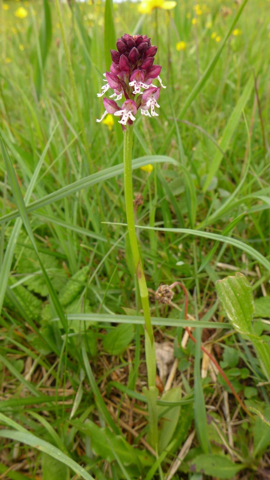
| estimated width of the orchid flower spike located at <132, 79> | 2 cm. |
| sensor-to-reddish plant stem located at <208, 353> distance | 18 cm. |
| required jaw opening for the small green leaf located at <168, 418> | 1 cm. |
| farthest of the grass blade located at <140, 320> and the orchid flower spike located at <132, 79> | The grass blade. |
| the small green leaf located at <168, 418>-the burnt orchid located at <142, 100> closer to camera | The burnt orchid. |
| the burnt orchid located at <142, 100> long side | 13 cm. |
| the orchid flower spike located at <132, 79> real-world length | 3 cm. |
